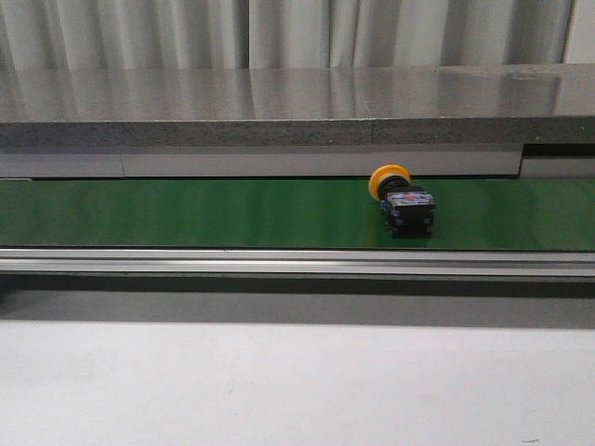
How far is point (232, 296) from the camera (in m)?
0.415
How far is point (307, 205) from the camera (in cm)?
43.1
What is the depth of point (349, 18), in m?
1.171
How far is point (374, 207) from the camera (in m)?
0.420
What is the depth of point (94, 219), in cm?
40.7
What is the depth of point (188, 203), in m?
0.438
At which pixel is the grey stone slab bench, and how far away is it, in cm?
(42, 108), 129.8 cm
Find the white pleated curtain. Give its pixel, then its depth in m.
(35, 34), 1.250 m
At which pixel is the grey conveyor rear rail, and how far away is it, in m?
(530, 160), 0.672 m
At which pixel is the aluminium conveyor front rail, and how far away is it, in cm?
(152, 262), 36.9 cm
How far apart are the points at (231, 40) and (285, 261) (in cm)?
102.0
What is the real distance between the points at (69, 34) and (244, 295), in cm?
118.4
